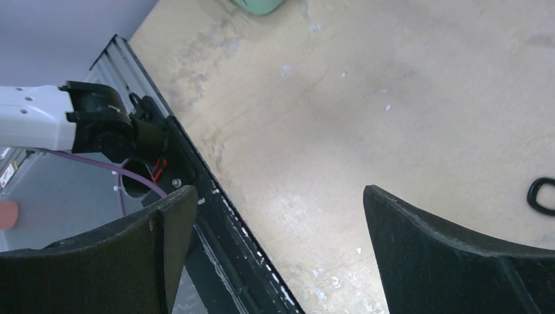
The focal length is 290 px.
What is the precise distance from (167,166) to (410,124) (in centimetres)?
35.2

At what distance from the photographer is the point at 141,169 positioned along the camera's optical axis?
464 millimetres

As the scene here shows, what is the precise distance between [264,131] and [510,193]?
11.07 inches

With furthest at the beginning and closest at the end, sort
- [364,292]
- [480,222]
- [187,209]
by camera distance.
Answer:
1. [364,292]
2. [480,222]
3. [187,209]

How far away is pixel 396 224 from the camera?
0.106 m

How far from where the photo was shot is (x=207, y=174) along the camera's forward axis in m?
0.423

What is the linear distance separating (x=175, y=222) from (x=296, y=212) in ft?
0.810

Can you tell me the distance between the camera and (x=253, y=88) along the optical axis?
1.361 ft

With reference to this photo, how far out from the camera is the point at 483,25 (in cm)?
29.7

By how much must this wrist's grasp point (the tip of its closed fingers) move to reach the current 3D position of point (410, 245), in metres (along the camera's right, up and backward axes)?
(0.045, -0.013, 0.054)

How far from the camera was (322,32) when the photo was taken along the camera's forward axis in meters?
0.381

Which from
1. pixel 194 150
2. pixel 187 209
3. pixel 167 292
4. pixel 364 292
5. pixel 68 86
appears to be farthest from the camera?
pixel 194 150

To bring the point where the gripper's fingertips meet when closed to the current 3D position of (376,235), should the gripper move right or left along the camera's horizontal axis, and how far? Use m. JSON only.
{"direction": "right", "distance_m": 0.044}

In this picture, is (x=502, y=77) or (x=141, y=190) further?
(x=141, y=190)

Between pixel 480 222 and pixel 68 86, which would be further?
pixel 68 86

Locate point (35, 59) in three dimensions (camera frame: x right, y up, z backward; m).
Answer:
(-0.472, 0.194, -0.535)

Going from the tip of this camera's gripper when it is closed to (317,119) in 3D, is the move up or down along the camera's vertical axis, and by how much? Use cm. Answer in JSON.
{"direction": "up", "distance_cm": 6.9}

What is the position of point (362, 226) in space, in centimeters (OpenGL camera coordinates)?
(9.0, -7.2, -31.7)

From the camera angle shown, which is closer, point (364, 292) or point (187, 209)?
point (187, 209)

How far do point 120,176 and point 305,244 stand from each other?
0.359m

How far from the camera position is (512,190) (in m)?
0.264

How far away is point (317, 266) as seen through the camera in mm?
333

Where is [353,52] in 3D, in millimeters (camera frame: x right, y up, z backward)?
(89, 138, -356)

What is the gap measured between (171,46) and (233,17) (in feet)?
0.447

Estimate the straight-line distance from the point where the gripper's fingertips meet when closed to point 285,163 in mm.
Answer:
223

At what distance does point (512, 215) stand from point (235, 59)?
1.301 ft

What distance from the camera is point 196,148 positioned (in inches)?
17.65
